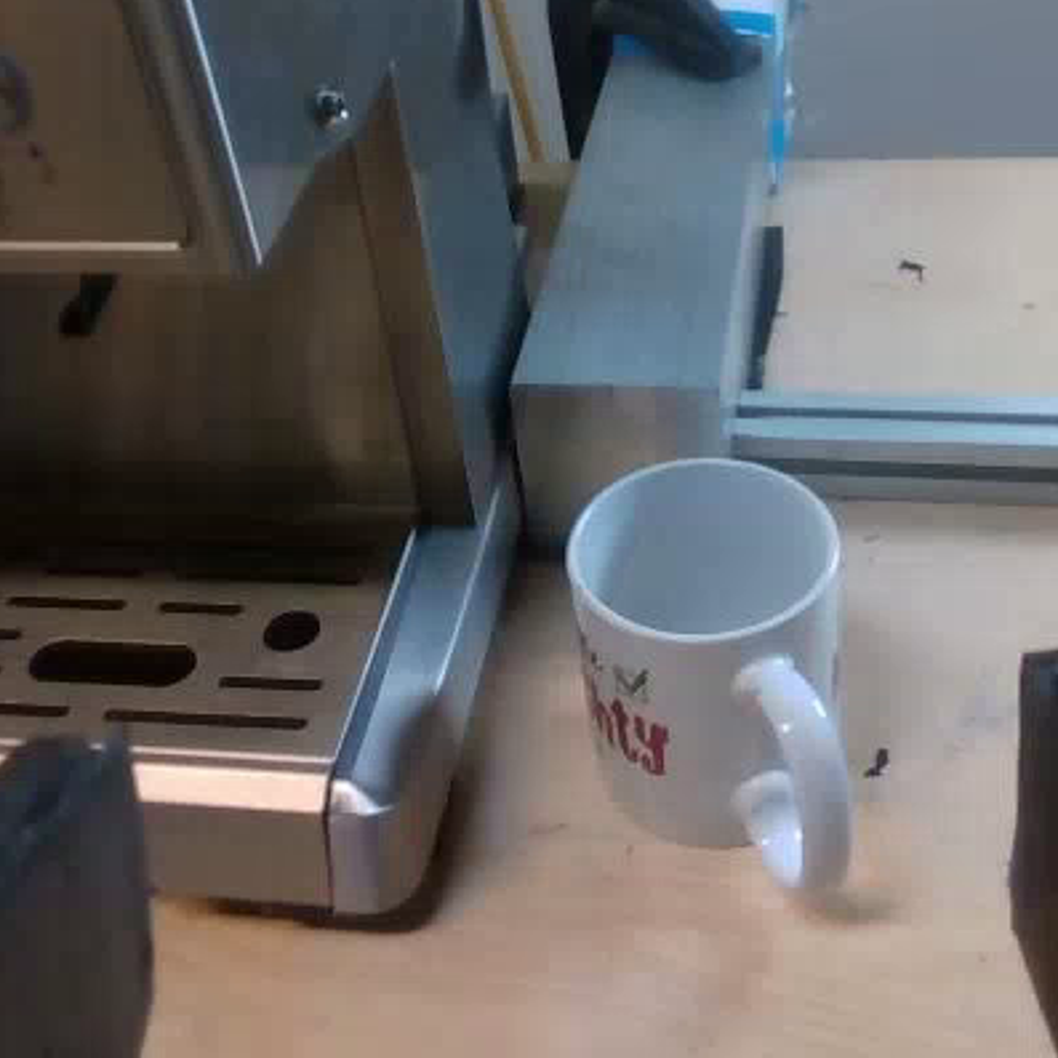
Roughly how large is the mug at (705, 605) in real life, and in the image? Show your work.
Physical size ≈ 12.1 cm
Endpoints: (698, 459), (717, 845)
Apparent size = √((717 − 698)² + (845 − 459)²) = 386 px
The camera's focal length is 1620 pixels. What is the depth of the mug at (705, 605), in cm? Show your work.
Depth = focal length × physical size / apparent size = 1620 × 12.1 / 386 = 50.8 cm
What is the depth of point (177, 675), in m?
0.531
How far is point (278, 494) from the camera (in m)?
0.577
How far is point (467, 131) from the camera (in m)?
0.560
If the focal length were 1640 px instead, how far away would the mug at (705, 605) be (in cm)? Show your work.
Depth = focal length × physical size / apparent size = 1640 × 12.1 / 386 = 51.4 cm
